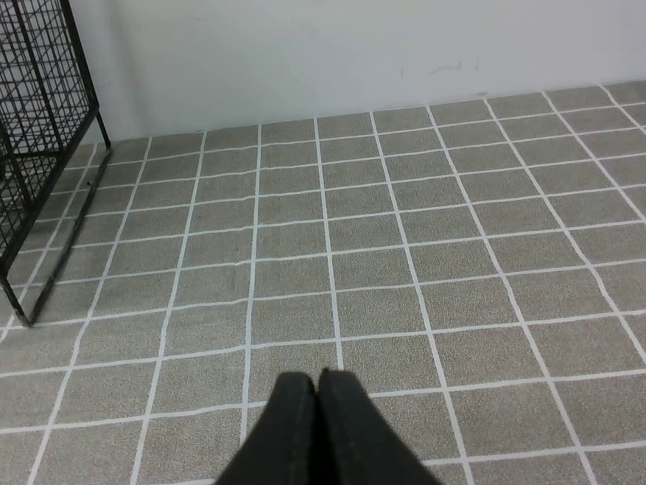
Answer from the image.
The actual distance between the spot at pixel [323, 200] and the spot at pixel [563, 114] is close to 22.1 cm.
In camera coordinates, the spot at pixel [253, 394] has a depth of 34.1 cm.
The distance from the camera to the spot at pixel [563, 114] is 55.5 cm.
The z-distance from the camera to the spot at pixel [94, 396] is 34.5 cm.
